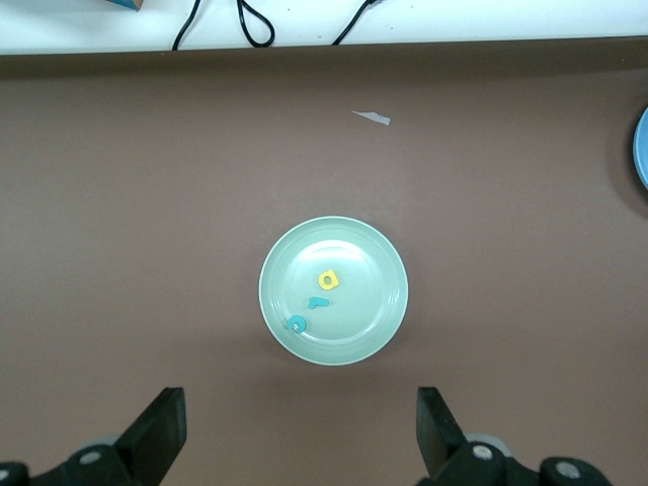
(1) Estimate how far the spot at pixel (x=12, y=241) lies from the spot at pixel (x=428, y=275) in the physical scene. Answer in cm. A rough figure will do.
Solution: Roughly 59 cm in a straight line.
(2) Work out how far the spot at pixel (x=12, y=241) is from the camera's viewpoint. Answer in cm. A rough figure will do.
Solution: It's about 55 cm away.
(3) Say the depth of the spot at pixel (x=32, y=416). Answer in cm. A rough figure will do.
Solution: Its depth is about 54 cm.
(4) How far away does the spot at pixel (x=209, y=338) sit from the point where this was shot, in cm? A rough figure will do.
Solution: Depth: 54 cm.
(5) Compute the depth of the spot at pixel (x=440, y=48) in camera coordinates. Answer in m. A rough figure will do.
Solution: Roughly 0.56 m.
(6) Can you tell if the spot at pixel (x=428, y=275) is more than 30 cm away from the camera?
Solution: Yes
